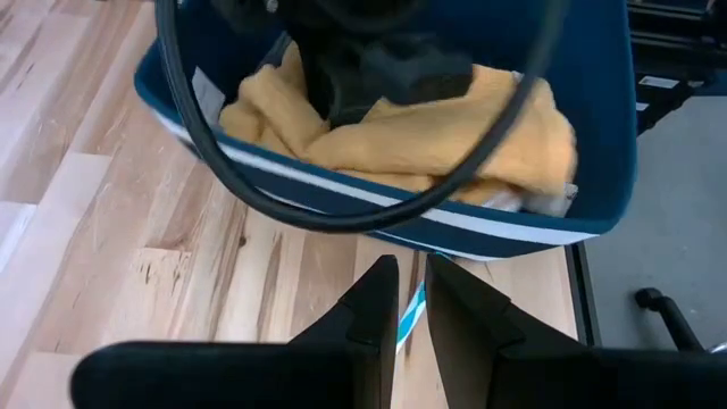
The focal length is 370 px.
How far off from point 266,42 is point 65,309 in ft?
0.86

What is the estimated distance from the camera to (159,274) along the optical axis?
11.22 inches

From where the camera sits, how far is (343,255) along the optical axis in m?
0.31

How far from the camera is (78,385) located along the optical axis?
0.04 metres

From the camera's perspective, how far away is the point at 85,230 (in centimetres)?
29.2

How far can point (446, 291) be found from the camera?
7.9cm

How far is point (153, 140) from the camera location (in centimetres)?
33.1

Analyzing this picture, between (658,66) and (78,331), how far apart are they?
2.519ft

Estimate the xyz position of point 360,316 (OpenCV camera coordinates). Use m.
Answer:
(-0.001, 0.020, 0.067)

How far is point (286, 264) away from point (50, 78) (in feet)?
0.98

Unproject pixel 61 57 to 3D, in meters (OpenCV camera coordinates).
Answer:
(-0.304, -0.151, 0.363)

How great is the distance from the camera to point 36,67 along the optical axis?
355mm

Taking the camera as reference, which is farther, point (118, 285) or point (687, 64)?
point (687, 64)

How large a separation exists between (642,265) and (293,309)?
1.23 metres

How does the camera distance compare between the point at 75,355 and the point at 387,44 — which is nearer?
the point at 387,44

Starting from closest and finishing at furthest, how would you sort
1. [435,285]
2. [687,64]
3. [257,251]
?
1. [435,285]
2. [257,251]
3. [687,64]

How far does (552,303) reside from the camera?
0.31 metres
